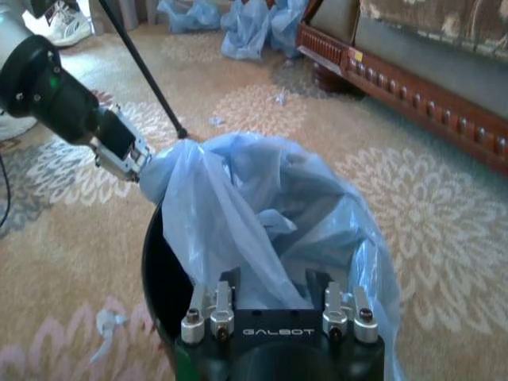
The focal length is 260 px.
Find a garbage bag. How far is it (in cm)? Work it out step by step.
Pixel: (202, 21)
Opposite edges: (168, 16), (220, 16)
Size in pixels = 220 - 168 = 52 px
Actual size ≈ 28.1 cm
Depth = focal length * actual size / size in pixels = 260 * 28.1 / 52 = 140.5 cm
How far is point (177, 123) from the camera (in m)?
0.811
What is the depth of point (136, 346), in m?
0.445
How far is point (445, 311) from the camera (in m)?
0.469
